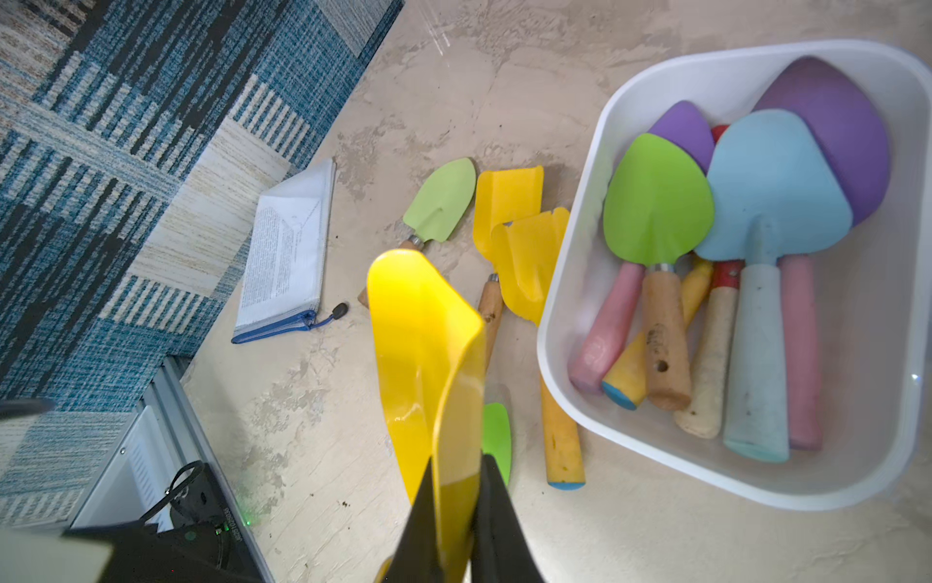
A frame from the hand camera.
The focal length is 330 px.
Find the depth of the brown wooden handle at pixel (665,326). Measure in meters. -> Close to 0.194 meters.
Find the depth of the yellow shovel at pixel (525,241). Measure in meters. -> Close to 0.290 meters.
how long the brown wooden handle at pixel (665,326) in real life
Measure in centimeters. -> Looks like 8.1 centimeters.
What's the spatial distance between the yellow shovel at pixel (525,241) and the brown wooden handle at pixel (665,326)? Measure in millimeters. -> The distance is about 130 millimeters.
